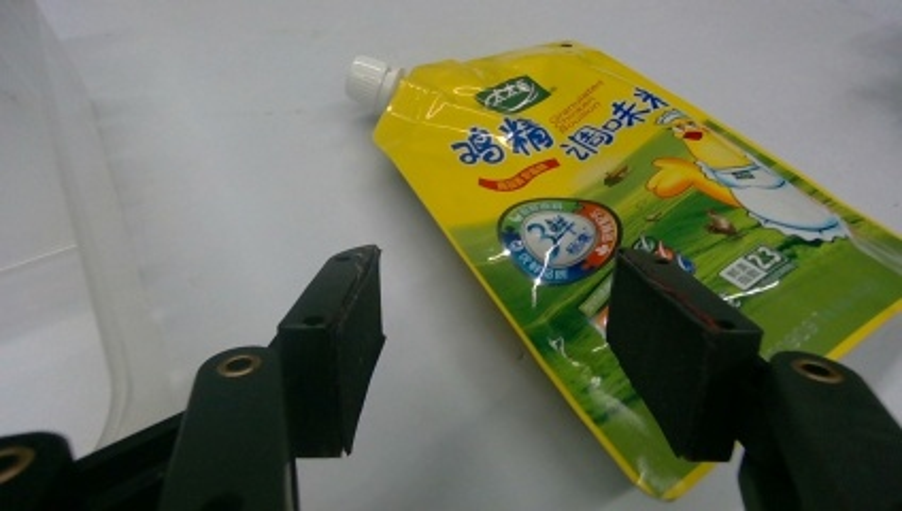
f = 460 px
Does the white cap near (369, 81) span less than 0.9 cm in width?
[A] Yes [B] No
B
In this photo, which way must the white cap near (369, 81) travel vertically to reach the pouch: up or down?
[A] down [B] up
A
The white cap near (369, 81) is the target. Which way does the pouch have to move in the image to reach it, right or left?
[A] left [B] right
A
